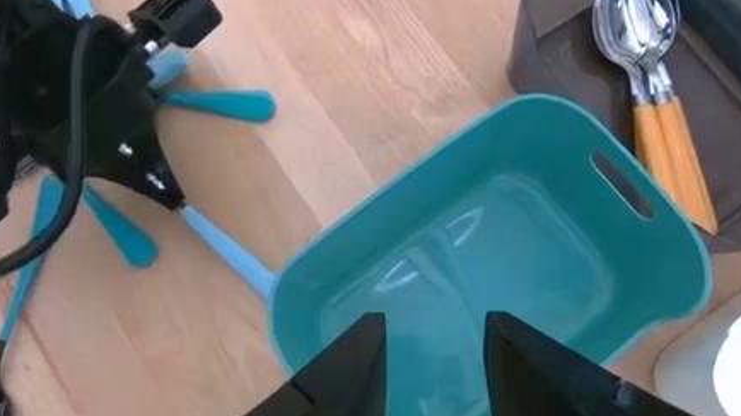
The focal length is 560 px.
To tow the blue handle @ x=135, y=244 closer to the centre of the photo, which side of it should the rope be tied to, right or left?
right
Relative to the blue handle @ x=135, y=244, is a rightward gripper move in the camera view a move away from or toward it?
away from
Which direction, right or left, do you sweep the light-blue handle @ x=234, y=104 to get it farther from the gripper, as the camera sees it?
left
